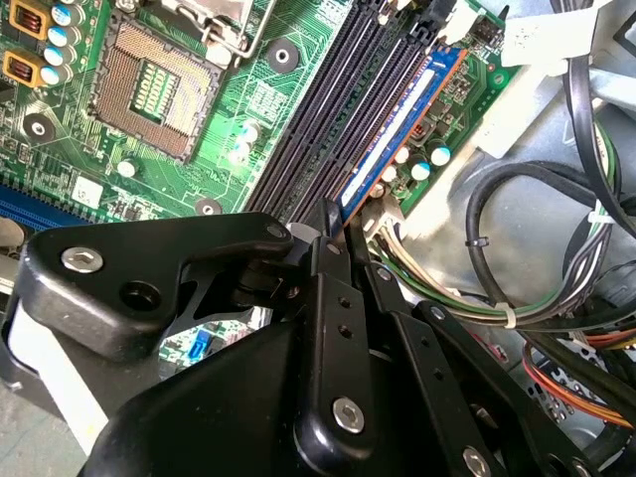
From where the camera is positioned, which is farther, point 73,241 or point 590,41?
point 590,41

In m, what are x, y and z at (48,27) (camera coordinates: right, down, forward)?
(-0.094, -0.074, 0.137)

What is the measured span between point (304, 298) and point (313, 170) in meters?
0.082

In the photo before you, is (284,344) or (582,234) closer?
(284,344)

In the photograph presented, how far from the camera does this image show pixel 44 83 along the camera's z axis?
147 mm

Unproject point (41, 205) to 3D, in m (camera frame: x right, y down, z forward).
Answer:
(-0.127, -0.015, 0.179)

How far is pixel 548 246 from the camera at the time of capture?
20.2 cm

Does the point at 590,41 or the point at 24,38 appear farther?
the point at 24,38

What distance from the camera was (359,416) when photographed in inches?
2.52

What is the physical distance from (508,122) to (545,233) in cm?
6.7

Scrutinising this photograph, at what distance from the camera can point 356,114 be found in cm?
15.3

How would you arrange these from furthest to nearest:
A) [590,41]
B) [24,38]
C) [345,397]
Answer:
1. [24,38]
2. [590,41]
3. [345,397]

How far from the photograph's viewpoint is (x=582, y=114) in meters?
0.121

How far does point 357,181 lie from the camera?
0.152m

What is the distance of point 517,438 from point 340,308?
45mm

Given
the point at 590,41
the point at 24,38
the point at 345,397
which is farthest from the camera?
the point at 24,38

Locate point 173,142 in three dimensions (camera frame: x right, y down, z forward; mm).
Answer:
(-60, -40, 164)

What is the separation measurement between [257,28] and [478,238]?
0.130m

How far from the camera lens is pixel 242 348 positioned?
75mm

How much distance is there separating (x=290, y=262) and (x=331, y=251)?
0.044 ft

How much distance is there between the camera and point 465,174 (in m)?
0.183

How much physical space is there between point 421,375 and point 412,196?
109mm

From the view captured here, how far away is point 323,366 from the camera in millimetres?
70
